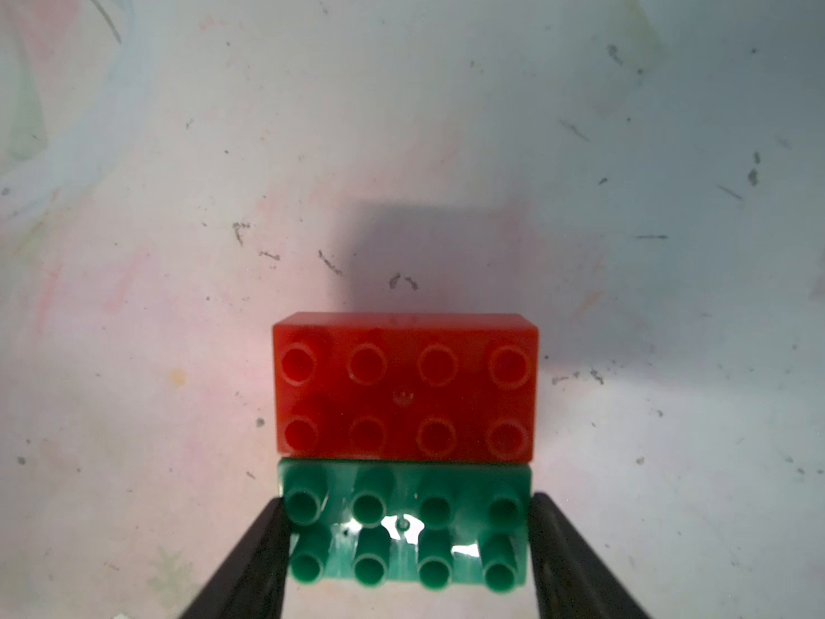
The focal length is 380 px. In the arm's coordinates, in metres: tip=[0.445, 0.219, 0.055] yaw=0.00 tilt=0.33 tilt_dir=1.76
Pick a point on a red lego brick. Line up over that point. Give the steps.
Red lego brick: pixel (391, 387)
Where the gripper would land: (401, 511)
Error right in the picture ≈ -0.002 m
Error up in the picture ≈ 0.033 m
Picture right, in the arm's axes = (cos(yaw), sin(yaw)) = (cos(0.00), sin(0.00)) = (1.000, 0.000)
Picture up, in the arm's axes = (-sin(yaw), cos(yaw)) = (0.000, 1.000)
Move = error right × picture right + error up × picture up = -0.002 × (1.000, 0.000) + 0.033 × (0.000, 1.000) = (-0.002, 0.033) m
New position = tip + move = (0.445, 0.219) + (-0.002, 0.033) = (0.443, 0.252) m
Length of the move = √((-0.002)² + 0.033²) = 0.033 m
Lined up before moving (within 0.02 m)? 0.033 ≥ 0.02, so no
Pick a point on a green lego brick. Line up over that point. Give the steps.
Green lego brick: pixel (429, 524)
Where the gripper would land: (401, 511)
Error right in the picture ≈ 0.007 m
Error up in the picture ≈ 0.004 m
Picture right, in the arm's axes = (cos(yaw), sin(yaw)) = (cos(0.00), sin(0.00)) = (1.000, 0.000)
Picture up, in the arm's axes = (-sin(yaw), cos(yaw)) = (0.000, 1.000)
Move = error right × picture right + error up × picture up = 0.007 × (1.000, 0.000) + 0.004 × (0.000, 1.000) = (0.007, 0.004) m
New position = tip + move = (0.445, 0.219) + (0.007, 0.004) = (0.452, 0.223) m
Length of the move = √(0.007² + 0.004²) = 0.008 m
Lined up before moving (within 0.02 m)? 0.008 < 0.02, so yes
